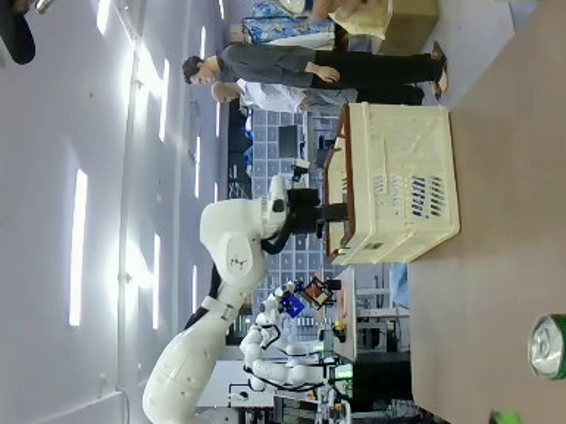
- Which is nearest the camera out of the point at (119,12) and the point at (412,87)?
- the point at (412,87)
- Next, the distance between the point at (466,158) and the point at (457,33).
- 2.2 m
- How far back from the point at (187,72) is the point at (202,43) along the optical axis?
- 2.4 m
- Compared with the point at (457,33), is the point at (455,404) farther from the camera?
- nope
